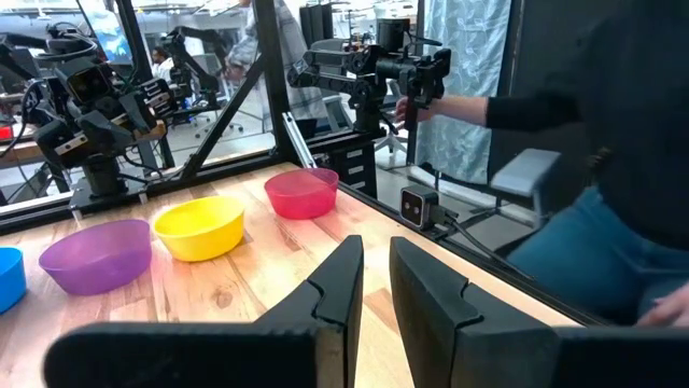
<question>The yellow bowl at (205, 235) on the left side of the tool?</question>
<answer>Yes.</answer>
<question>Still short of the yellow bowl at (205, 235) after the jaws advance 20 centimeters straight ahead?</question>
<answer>Yes.</answer>
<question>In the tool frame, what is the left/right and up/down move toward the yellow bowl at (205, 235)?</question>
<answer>Left 18.5 centimeters, then down 13.2 centimeters.</answer>
